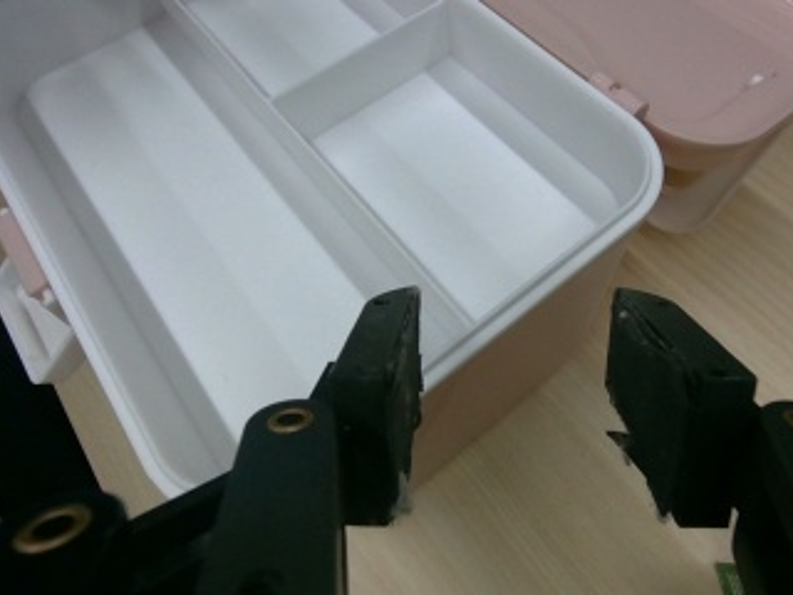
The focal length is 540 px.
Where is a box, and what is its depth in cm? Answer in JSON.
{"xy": [266, 157], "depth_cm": 19.1}
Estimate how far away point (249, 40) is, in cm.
21.6
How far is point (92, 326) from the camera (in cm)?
14.6
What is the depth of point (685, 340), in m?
0.08
